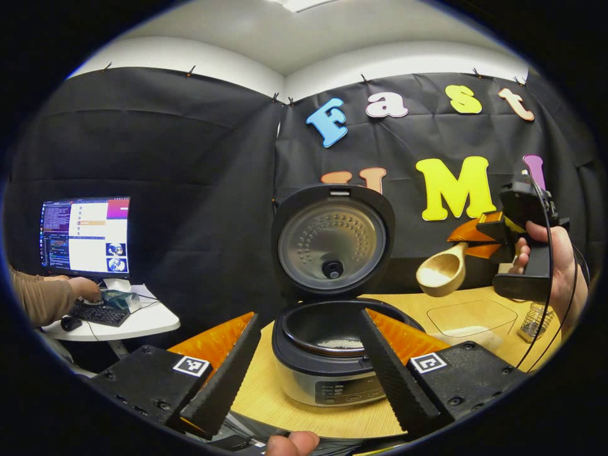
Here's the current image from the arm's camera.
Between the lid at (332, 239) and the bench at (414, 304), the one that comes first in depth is the lid.
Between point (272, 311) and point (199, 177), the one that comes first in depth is point (199, 177).
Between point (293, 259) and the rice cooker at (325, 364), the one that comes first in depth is the rice cooker at (325, 364).
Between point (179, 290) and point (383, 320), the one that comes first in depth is point (383, 320).
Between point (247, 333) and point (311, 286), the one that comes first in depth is point (247, 333).
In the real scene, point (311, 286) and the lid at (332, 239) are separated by 0.106 meters, point to point.
